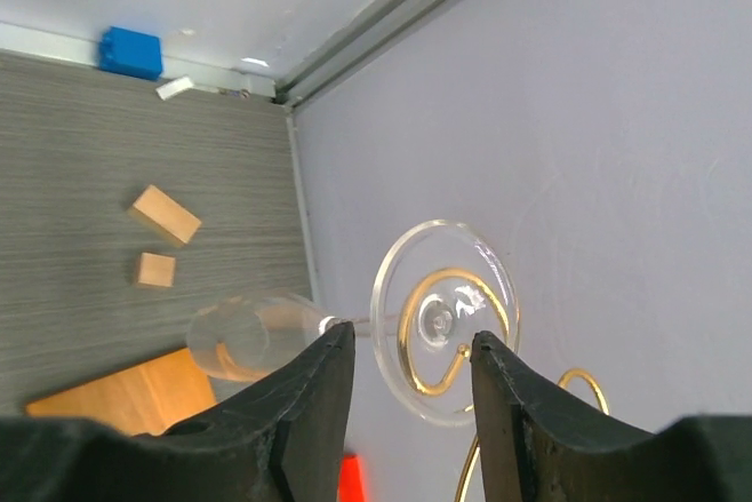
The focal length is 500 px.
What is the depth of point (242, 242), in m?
0.483
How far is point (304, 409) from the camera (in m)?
0.081
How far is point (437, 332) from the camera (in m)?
0.177
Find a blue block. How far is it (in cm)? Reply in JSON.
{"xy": [129, 48], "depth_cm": 42.0}
